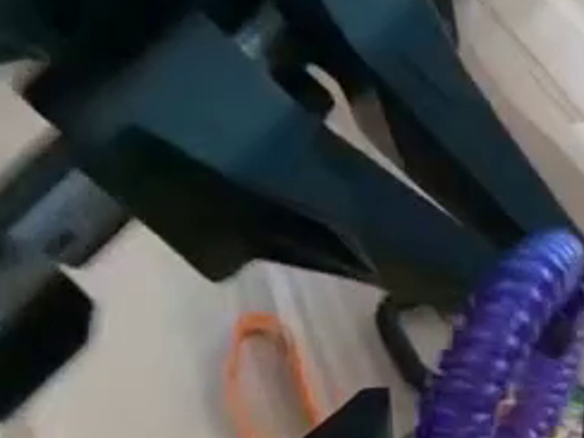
Compute the depth of pixel (274, 111) in camera coordinates. Measure in cm. Round it. Don't use digits. Thirteen centimetres
Can you see whether pixel (537, 281) or pixel (207, 297) is farther from the camera? Pixel (207, 297)
From this vantage point, how far off is pixel (290, 233) in cm? Round it. Don't use digits. Fourteen centimetres
Which of the two, pixel (398, 10) or pixel (84, 333), is further from the camera? Pixel (84, 333)
What's the length of the vector from pixel (257, 27) to pixel (290, 233) in cm? Round it. Don't use digits. Four centimetres
